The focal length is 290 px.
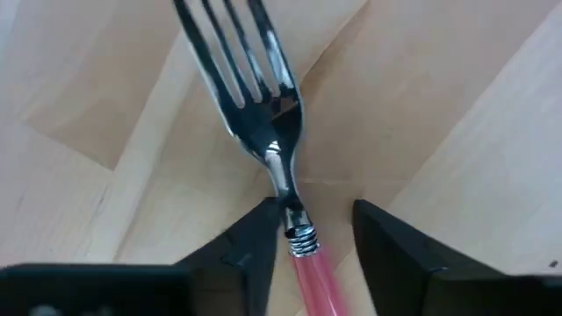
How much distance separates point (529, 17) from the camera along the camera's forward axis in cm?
8.1

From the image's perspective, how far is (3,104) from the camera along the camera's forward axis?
0.289 feet

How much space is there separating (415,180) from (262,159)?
52 mm

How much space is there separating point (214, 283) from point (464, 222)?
0.09 metres

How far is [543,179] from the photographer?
0.10 m

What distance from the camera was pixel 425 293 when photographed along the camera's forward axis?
5.7 centimetres

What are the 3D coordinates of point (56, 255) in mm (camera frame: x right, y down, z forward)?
(-86, 36, 107)

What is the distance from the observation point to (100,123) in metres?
0.09

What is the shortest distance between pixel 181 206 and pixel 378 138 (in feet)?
0.23

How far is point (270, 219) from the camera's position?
0.09 metres

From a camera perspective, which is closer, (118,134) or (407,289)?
(407,289)

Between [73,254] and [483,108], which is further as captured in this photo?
[73,254]

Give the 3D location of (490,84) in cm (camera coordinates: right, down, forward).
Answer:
(6.2, -2.3, 8.4)

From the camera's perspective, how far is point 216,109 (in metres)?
0.09

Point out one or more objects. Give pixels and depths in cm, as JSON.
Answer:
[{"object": "fork", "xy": [280, 132], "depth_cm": 9.2}]

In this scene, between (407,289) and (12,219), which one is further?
(12,219)

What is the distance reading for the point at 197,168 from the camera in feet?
0.32

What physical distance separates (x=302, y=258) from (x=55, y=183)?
90 mm
